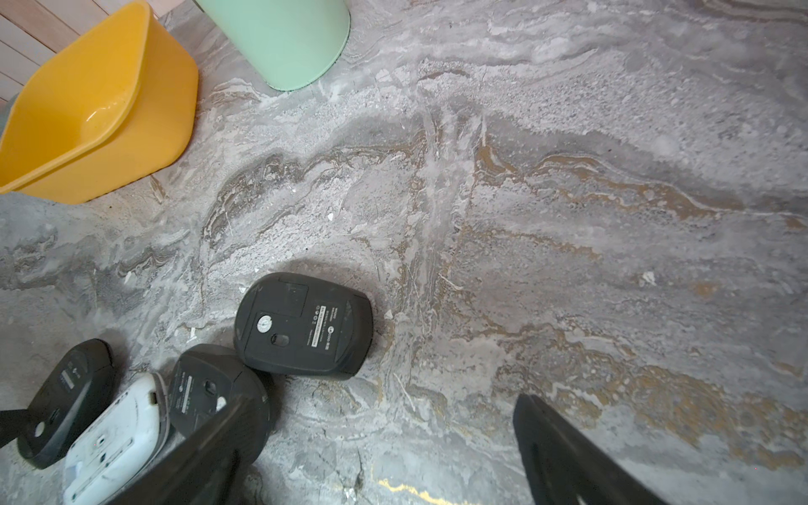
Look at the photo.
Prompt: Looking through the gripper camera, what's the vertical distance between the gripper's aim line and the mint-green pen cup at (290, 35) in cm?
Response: 13.1 cm up

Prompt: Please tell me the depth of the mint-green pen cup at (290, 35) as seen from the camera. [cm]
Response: 23.8 cm

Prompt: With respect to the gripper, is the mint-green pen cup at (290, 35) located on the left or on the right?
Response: left

